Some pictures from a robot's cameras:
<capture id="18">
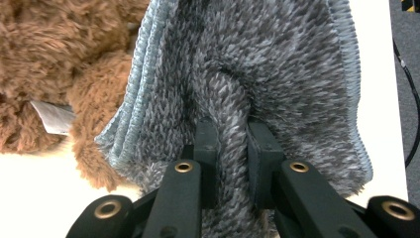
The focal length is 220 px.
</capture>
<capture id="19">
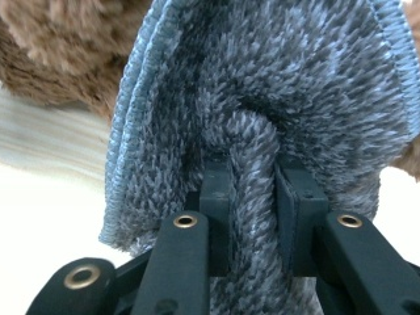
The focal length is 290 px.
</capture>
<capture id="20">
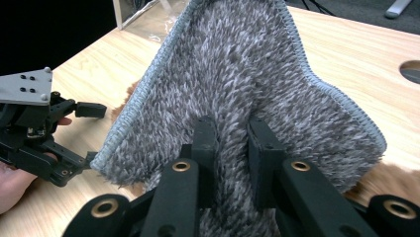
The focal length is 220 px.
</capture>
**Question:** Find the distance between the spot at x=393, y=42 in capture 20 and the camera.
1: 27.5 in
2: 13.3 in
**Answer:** 2: 13.3 in

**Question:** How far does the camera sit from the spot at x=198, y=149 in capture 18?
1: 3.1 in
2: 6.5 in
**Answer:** 1: 3.1 in

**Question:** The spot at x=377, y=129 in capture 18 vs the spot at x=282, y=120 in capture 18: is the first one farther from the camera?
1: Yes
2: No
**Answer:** 1: Yes

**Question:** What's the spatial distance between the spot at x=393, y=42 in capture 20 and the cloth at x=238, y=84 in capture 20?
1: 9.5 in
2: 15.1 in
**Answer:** 2: 15.1 in

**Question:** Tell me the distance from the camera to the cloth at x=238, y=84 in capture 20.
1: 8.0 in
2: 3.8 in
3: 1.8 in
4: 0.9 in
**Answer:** 2: 3.8 in

